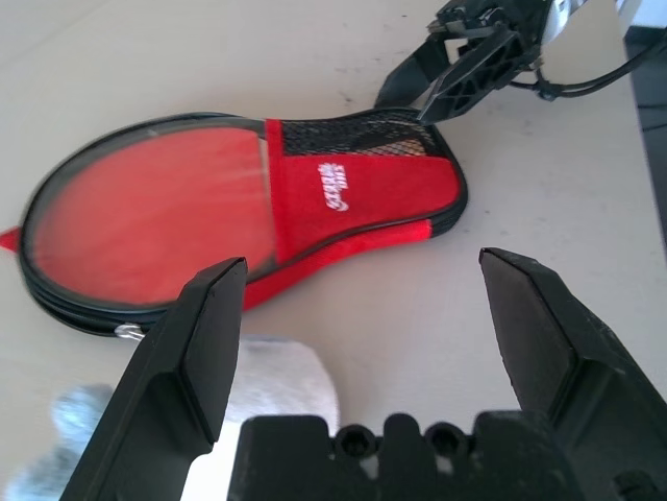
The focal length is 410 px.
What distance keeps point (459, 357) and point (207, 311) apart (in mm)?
159

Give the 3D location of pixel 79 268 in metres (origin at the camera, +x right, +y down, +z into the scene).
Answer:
(-0.161, 0.010, 0.255)

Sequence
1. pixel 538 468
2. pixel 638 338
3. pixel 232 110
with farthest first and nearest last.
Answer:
pixel 232 110
pixel 638 338
pixel 538 468

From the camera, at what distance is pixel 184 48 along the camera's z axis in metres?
0.43

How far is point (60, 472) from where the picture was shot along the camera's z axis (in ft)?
0.61

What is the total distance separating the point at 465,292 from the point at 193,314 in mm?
184

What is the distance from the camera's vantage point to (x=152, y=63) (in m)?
0.41

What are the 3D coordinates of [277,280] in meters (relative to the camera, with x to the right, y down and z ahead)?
(-0.034, 0.016, 0.244)

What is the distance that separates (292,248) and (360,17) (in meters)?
0.35

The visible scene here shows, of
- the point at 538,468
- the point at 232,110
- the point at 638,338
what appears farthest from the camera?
the point at 232,110

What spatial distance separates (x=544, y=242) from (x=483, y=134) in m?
0.12

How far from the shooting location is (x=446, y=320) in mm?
228

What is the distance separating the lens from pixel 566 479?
54mm

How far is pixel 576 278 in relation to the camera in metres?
0.24

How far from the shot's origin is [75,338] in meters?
0.23

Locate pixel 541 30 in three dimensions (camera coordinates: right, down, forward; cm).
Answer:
(14.0, -15.1, 27.5)

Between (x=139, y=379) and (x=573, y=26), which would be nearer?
(x=139, y=379)

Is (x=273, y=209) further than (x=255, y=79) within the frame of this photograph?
No

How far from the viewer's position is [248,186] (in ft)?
0.97

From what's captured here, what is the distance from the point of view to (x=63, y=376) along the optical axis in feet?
0.70

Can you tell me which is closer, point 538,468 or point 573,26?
point 538,468

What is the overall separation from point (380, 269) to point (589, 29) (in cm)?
38.6

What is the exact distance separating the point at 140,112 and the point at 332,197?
8.44 inches
